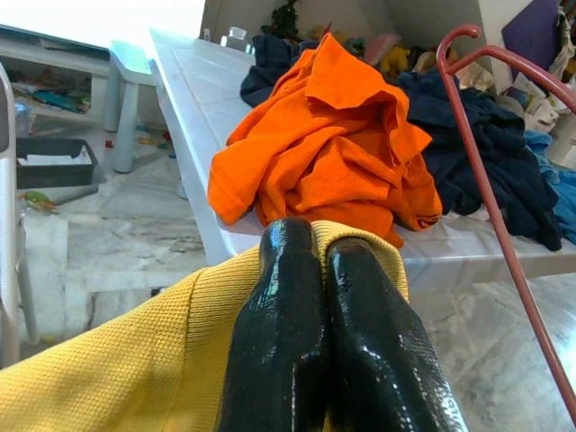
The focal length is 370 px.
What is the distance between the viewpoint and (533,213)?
48.2 cm

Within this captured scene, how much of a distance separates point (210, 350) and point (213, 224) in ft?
0.769

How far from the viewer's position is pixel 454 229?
1.423 feet

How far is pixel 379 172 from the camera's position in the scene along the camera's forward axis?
12.54 inches

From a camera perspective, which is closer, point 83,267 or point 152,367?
point 152,367

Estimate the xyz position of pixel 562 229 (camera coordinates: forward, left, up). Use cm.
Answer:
(56.4, -42.3, -2.4)

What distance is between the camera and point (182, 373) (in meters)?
0.095

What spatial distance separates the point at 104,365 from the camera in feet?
0.290

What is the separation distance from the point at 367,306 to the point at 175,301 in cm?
5.6

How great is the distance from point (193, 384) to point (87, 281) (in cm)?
115.3

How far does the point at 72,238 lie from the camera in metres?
1.199

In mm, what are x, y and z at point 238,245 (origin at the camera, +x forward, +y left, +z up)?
(299, 43, -25)

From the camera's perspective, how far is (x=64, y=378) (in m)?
0.087

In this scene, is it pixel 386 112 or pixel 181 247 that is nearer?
pixel 386 112

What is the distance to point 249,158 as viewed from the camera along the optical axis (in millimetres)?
318

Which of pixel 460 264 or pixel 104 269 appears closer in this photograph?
pixel 460 264

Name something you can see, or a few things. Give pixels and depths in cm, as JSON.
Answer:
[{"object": "yellow garment", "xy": [118, 369], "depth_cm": 8.9}]

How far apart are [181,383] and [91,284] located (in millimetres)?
1144
